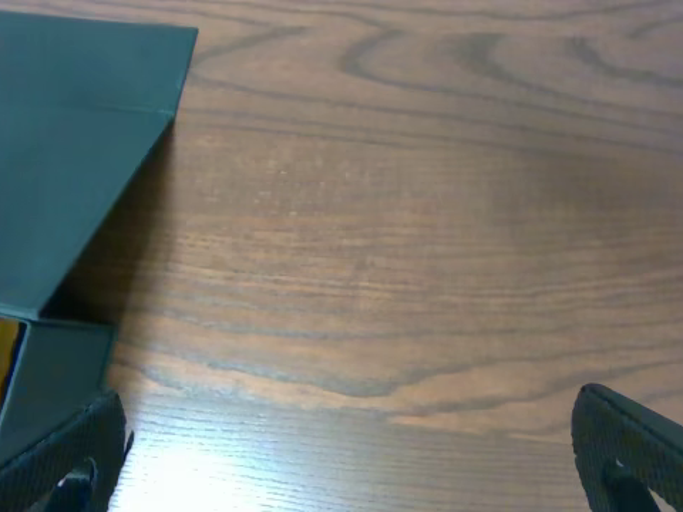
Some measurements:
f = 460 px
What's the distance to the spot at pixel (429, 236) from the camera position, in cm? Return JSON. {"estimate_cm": 32.1}
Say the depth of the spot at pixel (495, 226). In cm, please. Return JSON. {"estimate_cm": 31.7}
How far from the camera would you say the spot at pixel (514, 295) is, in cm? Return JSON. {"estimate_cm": 30.7}
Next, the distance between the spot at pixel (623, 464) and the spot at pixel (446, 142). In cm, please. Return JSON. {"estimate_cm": 28.4}
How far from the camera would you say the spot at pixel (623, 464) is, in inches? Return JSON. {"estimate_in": 3.0}
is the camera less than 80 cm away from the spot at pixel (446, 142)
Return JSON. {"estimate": true}
